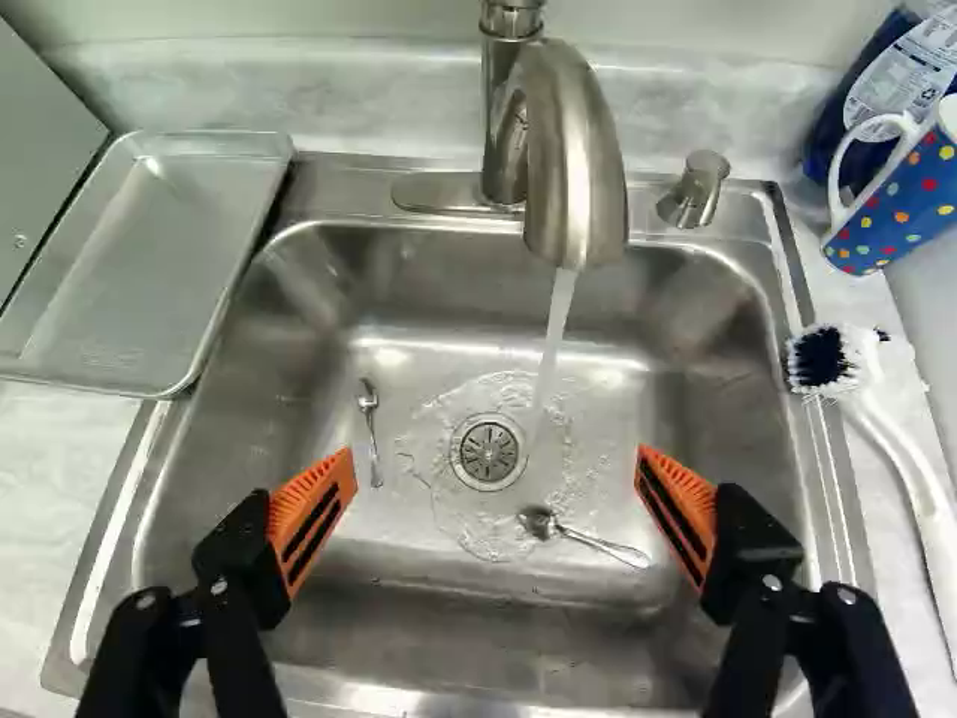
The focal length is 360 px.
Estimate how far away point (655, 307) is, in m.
0.45
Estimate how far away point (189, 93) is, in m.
0.40
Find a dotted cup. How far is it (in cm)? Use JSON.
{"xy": [897, 204], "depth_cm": 29.4}
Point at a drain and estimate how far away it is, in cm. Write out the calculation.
Location: (489, 450)
Endpoints: (488, 413), (488, 491)
Apparent size = 491 − 413 = 78 px
Physical size ≈ 11.0 cm
Distance from the camera = focal length × physical size ÷ apparent size = 360 × 11.0 ÷ 78 = 50.8 cm
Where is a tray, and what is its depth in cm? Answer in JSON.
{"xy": [127, 284], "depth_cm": 36.7}
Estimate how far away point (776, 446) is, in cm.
31.3
